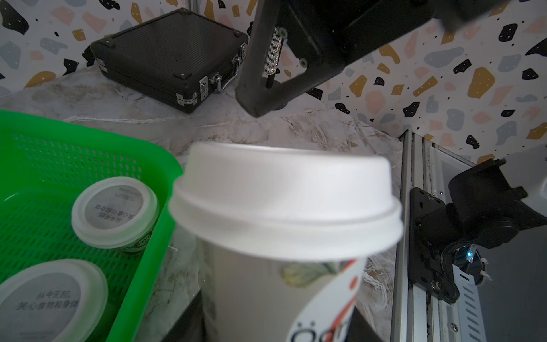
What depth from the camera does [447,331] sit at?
0.887 feet

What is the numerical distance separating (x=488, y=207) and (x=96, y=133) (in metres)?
0.482

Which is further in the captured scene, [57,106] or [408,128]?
[408,128]

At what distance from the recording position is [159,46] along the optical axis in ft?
1.303

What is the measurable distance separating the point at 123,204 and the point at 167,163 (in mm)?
57

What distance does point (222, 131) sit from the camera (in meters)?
0.391

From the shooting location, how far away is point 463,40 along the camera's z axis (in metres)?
0.411

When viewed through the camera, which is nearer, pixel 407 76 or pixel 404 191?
pixel 404 191

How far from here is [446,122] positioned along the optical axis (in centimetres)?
50.8

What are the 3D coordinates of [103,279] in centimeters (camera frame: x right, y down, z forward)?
(-14.2, 8.1, 16.3)

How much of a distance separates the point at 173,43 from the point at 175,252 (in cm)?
40.7

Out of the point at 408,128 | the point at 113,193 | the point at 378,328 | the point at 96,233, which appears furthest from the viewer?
the point at 408,128

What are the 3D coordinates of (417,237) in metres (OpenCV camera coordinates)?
(0.261, 0.098, 0.339)

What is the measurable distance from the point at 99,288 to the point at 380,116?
26.46 inches

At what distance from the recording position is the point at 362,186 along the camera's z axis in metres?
0.040

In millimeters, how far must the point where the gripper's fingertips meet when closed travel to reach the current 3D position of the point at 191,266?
191

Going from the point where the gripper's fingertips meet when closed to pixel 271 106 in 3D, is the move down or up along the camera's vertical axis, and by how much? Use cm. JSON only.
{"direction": "up", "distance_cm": 8.6}

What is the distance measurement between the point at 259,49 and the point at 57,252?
12.00 inches

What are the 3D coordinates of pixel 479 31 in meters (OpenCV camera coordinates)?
(0.428, -0.282, 0.392)

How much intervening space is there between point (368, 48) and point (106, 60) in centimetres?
46.3

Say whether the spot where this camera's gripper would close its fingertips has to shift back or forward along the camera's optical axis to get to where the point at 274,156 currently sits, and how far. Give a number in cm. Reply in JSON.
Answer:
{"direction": "back", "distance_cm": 5.7}

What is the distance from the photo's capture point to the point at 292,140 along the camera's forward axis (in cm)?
42.1

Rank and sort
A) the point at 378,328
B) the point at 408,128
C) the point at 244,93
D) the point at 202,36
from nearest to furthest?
the point at 244,93 → the point at 378,328 → the point at 202,36 → the point at 408,128

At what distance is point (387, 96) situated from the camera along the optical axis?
0.530 metres

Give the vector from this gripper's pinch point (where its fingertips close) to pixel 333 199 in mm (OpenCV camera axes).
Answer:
(12, -47, -58)

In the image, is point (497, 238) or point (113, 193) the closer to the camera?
point (113, 193)

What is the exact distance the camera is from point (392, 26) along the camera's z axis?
9.9cm
